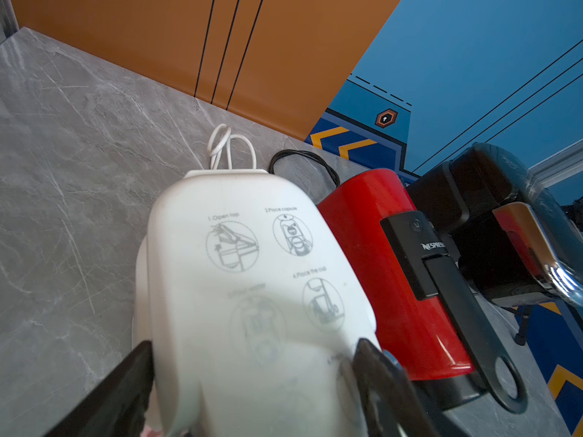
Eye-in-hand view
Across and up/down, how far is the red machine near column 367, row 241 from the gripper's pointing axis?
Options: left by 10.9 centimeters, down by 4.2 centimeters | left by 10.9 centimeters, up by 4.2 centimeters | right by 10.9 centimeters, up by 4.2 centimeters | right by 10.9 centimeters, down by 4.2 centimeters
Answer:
right by 10.9 centimeters, down by 4.2 centimeters
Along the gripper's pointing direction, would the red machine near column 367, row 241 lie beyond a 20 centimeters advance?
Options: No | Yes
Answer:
No
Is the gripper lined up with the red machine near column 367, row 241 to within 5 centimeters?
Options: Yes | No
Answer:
No
